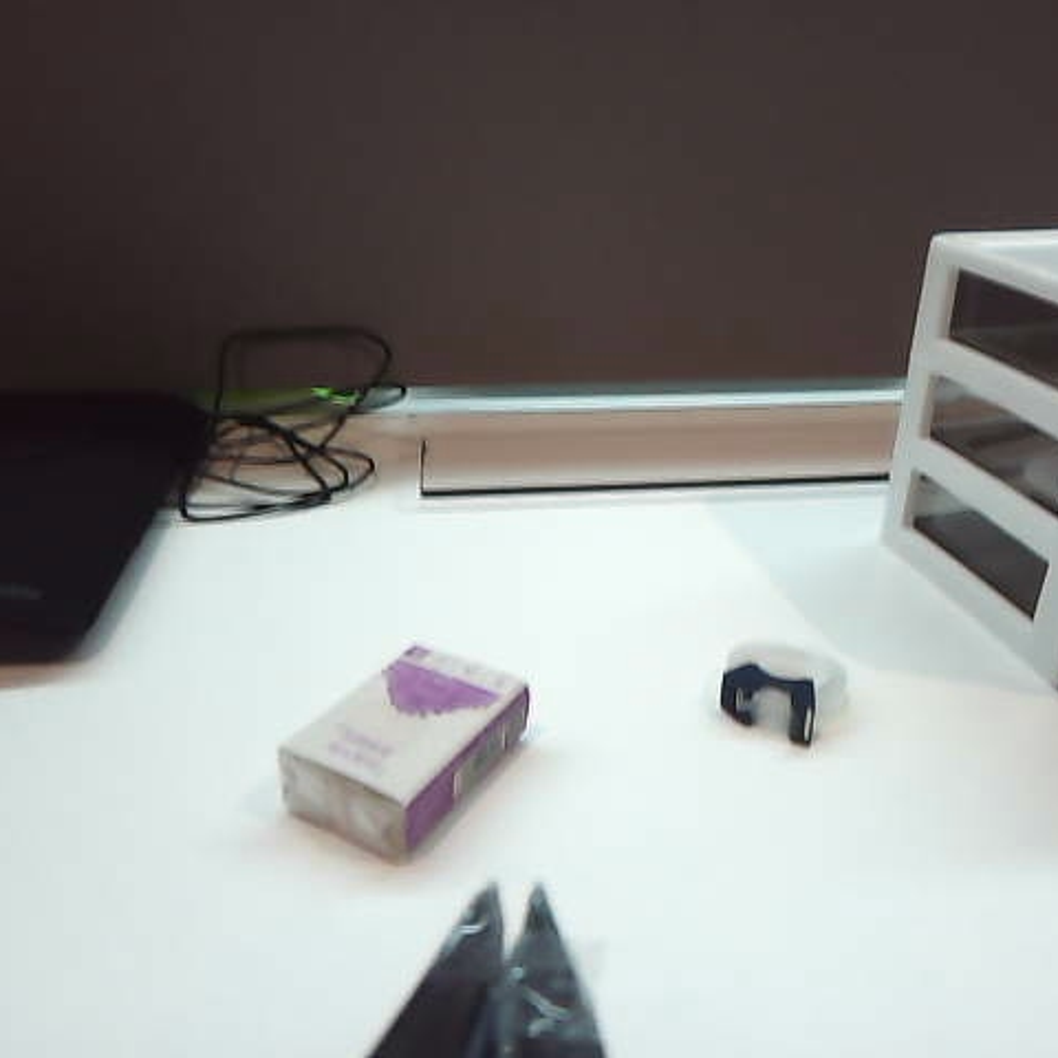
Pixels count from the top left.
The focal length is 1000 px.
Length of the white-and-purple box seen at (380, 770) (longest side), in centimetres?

roughly 7.8cm

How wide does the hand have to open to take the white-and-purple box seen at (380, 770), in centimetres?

roughly 5.5cm

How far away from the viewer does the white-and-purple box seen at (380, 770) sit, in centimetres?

roughly 32.4cm

